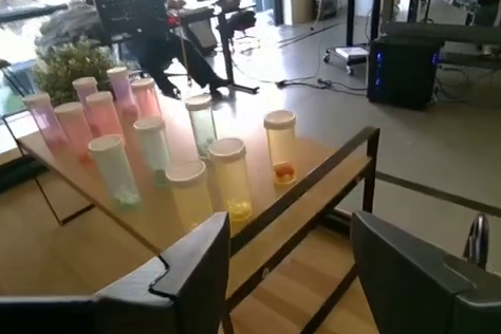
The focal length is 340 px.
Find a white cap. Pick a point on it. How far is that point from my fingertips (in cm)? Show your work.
Where the fingertips would meet: at (296, 224), depth ≈ 10.9 cm
White cap: at (281, 118), depth ≈ 27.6 cm
Forward = object depth - fingertip depth = 27.6 - 10.9 = 16.7 cm
Right of the fingertips ≈ 0.4 cm
Down from the fingertips ≈ -5.7 cm
Total distance = √(forward² + right² + down²) = √(16.7² + 0.4² + (-5.7)²) = 17.7 cm
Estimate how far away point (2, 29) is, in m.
2.983
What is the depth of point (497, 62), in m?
2.699
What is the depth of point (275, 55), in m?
4.197
